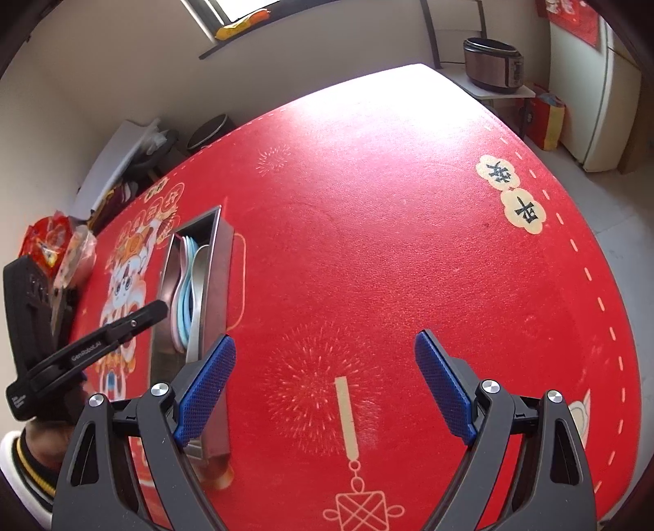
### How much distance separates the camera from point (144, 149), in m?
0.846

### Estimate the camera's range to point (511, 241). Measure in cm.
18.1

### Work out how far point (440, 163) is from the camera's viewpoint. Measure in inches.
9.7

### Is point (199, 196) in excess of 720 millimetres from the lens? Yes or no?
no

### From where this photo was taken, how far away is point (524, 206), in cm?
18.7

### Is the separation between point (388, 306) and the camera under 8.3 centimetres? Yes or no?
no

